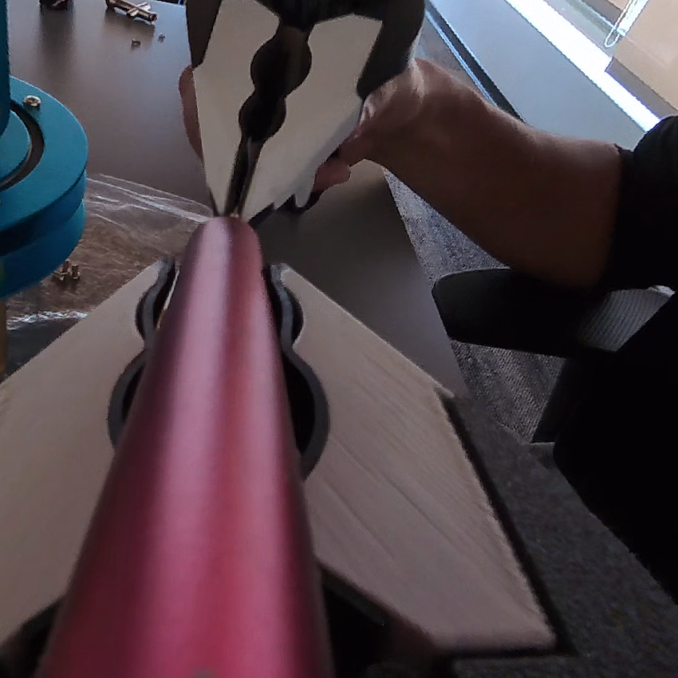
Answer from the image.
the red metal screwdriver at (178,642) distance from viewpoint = 5.0 cm
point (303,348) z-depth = 10.6 cm
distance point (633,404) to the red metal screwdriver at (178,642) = 44.3 cm
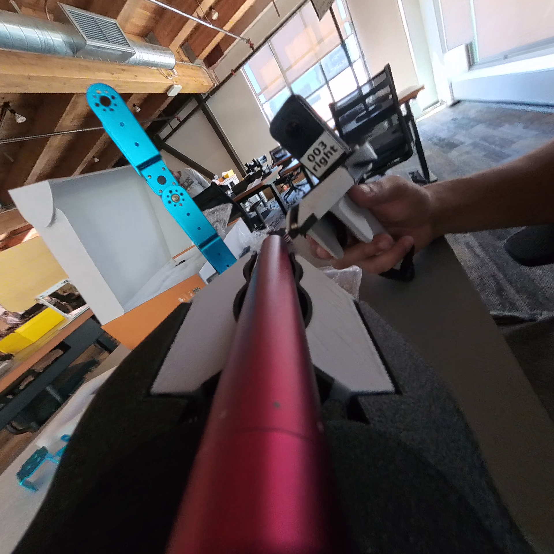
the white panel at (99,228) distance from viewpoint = 51.2 cm
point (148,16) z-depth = 352.4 cm
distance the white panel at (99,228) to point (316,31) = 640.3 cm
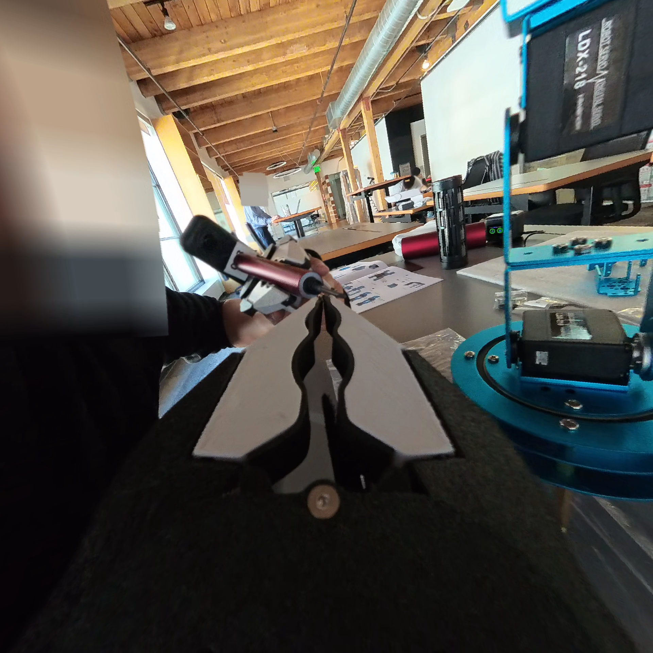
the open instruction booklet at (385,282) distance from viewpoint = 63.1 cm
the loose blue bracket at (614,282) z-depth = 35.3 cm
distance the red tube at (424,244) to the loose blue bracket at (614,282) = 42.3 cm
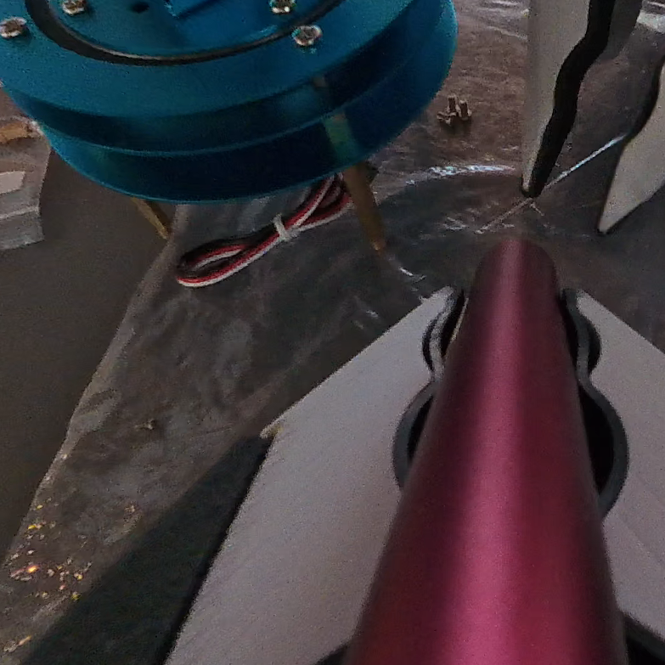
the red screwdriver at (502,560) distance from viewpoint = 6.2 cm
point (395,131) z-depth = 18.5 cm
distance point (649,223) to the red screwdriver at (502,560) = 17.5 cm
